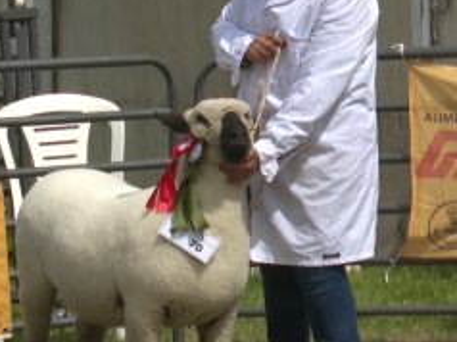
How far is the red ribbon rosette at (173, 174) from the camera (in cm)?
1042.7
